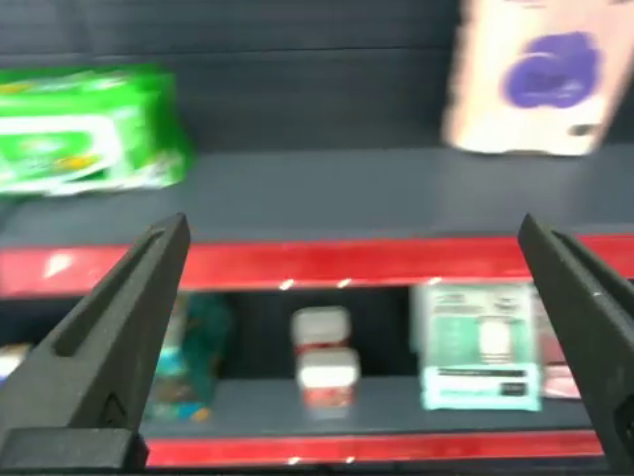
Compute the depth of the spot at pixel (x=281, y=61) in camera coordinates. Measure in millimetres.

575 mm

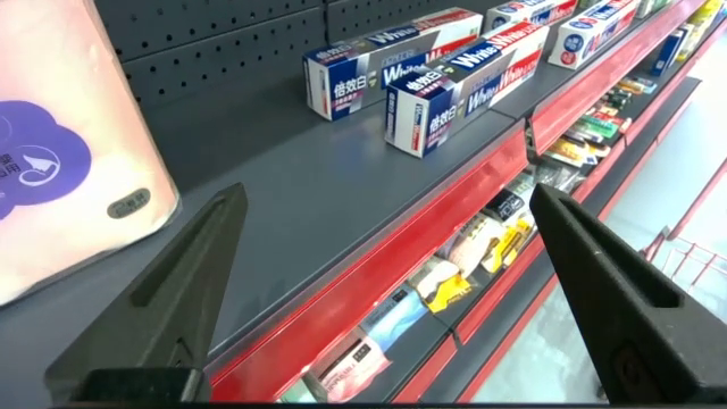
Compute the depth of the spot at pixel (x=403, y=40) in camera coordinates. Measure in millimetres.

384 mm

